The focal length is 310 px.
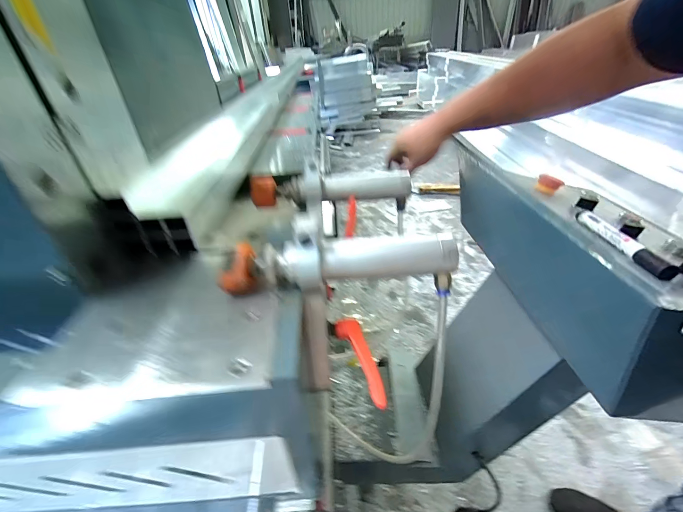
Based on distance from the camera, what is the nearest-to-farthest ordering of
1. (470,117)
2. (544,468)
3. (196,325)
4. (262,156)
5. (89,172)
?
(196,325), (89,172), (470,117), (262,156), (544,468)

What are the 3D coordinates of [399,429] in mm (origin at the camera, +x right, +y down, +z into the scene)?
(117, 352, 621)

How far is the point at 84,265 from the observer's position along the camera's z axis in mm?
281

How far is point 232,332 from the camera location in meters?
0.250

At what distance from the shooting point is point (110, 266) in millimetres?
297

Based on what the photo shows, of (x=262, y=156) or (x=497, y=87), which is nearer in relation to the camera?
(x=497, y=87)

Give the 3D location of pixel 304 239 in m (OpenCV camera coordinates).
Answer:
(-0.031, -0.013, 0.251)

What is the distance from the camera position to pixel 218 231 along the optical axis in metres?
0.374

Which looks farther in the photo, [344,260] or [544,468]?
[544,468]

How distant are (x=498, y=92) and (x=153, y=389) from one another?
509mm

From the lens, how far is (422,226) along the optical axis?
7.605 feet

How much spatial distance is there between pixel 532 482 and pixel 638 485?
0.921ft

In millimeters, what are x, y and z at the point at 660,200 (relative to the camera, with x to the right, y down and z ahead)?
(2025, -352, 1950)

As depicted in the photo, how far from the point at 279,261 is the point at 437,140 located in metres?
0.359

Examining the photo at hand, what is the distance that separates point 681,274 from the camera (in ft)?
0.997

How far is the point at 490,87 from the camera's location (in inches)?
16.65

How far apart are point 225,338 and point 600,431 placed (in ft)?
4.258

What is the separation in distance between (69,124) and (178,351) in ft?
0.733

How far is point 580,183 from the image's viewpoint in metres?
2.057

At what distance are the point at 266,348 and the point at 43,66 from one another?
0.293m

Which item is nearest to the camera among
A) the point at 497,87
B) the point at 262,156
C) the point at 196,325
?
the point at 196,325

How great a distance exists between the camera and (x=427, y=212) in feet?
8.080

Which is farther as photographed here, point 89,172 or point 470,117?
point 470,117
